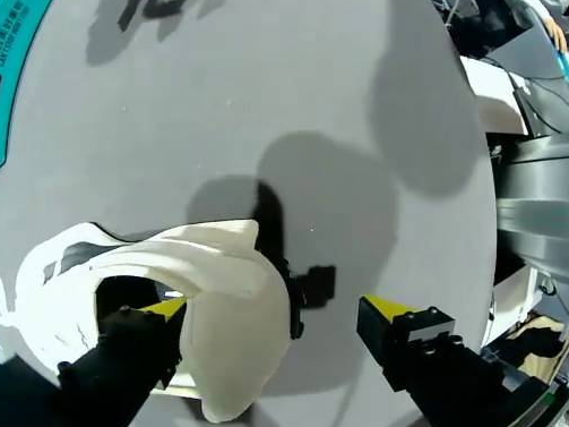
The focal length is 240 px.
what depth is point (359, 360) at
Roughly 18.7 centimetres.
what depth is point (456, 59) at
Roughly 17.2 centimetres.
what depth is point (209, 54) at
Roughly 16.5 centimetres.
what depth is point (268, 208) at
Roughly 17.6 centimetres.
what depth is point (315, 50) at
Roughly 16.9 centimetres.
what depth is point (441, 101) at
Roughly 17.5 centimetres.
